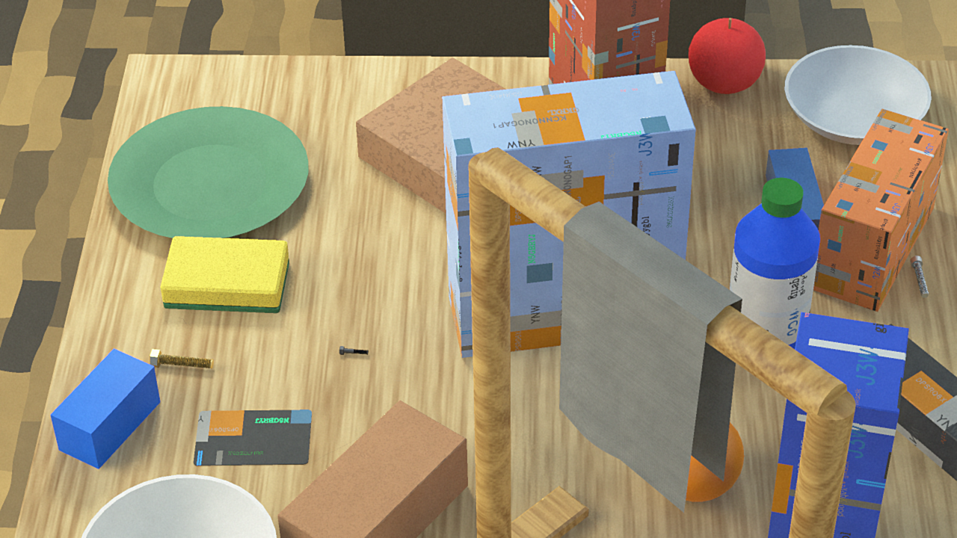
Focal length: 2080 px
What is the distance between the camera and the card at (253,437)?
157 cm
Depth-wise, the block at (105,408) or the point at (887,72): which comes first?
the block at (105,408)
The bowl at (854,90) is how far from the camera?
185 cm
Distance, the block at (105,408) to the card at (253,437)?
11 cm
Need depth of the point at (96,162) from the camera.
310 cm
